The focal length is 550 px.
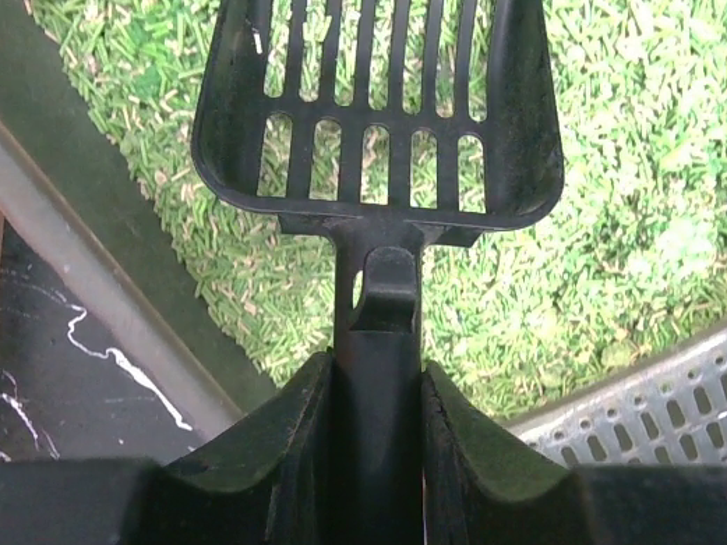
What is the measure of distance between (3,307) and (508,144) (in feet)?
0.723

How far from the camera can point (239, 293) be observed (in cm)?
21.0

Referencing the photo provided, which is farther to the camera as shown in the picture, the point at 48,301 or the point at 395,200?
the point at 48,301

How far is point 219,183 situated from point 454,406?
0.082 meters

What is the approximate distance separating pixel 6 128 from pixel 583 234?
0.624ft

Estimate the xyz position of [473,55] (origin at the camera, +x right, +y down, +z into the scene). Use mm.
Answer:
(38, -74, 188)

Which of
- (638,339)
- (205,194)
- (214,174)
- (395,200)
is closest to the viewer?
(214,174)

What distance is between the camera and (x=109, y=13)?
187mm

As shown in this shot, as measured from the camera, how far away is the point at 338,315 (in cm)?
13.1

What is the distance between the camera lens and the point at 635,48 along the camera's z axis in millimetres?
187

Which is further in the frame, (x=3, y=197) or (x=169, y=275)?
(x=169, y=275)

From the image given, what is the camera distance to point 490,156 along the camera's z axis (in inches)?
6.99

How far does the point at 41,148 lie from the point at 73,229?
3.2cm

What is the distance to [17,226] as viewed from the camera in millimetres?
130

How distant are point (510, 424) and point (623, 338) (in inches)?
2.86

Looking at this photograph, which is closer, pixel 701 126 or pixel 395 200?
pixel 395 200

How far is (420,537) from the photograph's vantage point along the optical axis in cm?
10.9

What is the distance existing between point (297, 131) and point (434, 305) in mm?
90

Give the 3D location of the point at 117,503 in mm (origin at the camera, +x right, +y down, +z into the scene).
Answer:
(-17, 16, 36)

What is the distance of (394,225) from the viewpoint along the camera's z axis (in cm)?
13.8

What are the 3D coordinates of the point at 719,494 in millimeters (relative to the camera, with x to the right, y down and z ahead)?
(21, 13, 31)

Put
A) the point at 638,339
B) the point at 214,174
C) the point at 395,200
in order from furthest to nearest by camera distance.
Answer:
the point at 638,339
the point at 395,200
the point at 214,174

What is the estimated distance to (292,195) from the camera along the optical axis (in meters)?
0.167
